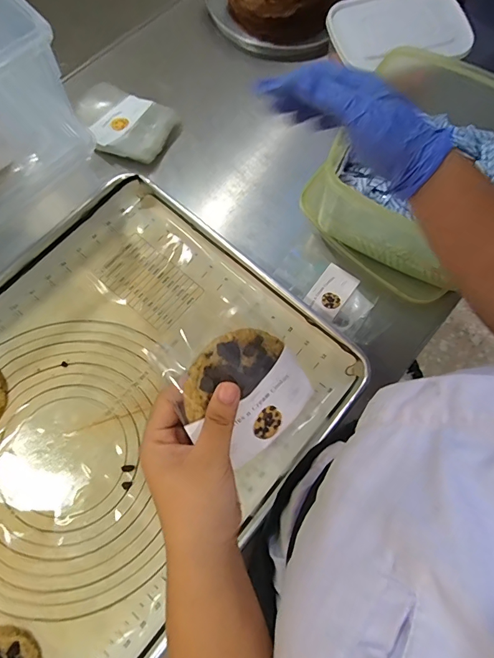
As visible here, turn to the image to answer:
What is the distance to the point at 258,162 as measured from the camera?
0.612 meters

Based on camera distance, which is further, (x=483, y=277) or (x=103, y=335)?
(x=103, y=335)

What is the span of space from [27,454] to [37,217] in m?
0.292

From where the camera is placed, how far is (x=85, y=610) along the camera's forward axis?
39.7 cm

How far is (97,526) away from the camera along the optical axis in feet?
1.383

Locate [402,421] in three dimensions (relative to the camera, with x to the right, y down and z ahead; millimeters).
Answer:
(93, 56, 245)

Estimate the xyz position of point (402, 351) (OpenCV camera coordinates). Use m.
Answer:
(0.199, 0.029, 0.519)

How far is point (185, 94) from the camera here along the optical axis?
624 mm

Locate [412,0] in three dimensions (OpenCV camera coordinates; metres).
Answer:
(0.259, -0.515, 0.637)

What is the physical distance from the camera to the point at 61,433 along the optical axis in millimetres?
448

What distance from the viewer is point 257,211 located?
584mm

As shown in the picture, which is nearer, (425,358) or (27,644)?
(27,644)

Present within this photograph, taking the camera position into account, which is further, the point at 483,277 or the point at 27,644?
the point at 27,644

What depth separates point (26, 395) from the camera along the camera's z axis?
460 millimetres

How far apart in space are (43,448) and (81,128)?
1.145 feet

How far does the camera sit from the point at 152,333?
1.592 feet

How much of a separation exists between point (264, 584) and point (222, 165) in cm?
53.4

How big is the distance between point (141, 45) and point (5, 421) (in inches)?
23.07

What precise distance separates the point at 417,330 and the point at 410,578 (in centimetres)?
40.3

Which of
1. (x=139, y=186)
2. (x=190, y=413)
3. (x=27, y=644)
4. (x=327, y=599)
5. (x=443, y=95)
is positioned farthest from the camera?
(x=443, y=95)

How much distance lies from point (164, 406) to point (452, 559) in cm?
17.6

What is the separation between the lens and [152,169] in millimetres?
592

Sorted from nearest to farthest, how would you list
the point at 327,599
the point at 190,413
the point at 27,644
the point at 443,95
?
the point at 327,599 < the point at 190,413 < the point at 27,644 < the point at 443,95
